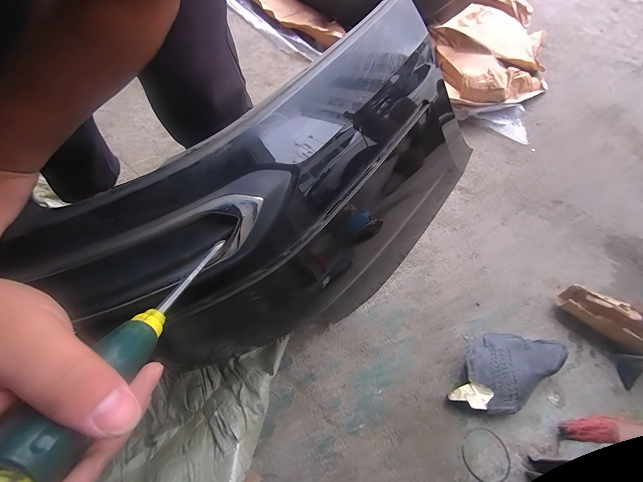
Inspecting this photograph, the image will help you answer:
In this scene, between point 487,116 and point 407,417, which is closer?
point 407,417

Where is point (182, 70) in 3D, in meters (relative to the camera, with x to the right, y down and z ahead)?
(-0.183, -0.225, 0.383)

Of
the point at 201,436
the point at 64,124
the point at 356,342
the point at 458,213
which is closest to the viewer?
the point at 64,124

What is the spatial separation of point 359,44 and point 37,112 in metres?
0.410

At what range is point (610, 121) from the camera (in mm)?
1095

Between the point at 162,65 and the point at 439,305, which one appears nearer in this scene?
the point at 162,65

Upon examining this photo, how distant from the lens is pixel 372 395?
0.646 metres

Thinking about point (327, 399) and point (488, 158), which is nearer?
point (327, 399)

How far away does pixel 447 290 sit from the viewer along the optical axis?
2.589 feet

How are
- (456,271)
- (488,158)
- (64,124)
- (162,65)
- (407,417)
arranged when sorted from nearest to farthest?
(64,124) < (162,65) < (407,417) < (456,271) < (488,158)

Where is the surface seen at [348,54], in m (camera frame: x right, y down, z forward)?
(0.040, -0.277, 0.430)

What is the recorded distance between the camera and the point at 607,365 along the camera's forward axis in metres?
0.656

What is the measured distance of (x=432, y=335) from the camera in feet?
2.369

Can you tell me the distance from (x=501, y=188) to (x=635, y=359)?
0.574 metres

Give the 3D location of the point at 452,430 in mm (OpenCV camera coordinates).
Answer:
(274, 396, 605)

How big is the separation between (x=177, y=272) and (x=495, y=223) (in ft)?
3.026

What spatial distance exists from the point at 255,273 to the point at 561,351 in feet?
2.239

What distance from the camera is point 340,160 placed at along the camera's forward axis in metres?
1.111

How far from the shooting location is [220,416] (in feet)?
1.855

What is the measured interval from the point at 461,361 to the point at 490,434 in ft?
0.474

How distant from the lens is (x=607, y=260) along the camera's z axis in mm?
821

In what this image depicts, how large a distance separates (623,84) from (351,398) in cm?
163.3

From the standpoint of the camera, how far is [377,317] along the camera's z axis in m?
0.743
